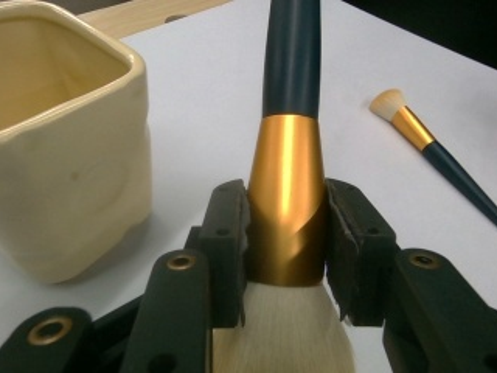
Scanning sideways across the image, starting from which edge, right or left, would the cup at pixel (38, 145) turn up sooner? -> left
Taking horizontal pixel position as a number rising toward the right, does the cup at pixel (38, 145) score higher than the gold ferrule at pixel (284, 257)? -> no
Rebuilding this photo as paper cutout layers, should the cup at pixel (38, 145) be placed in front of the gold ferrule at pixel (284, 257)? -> no
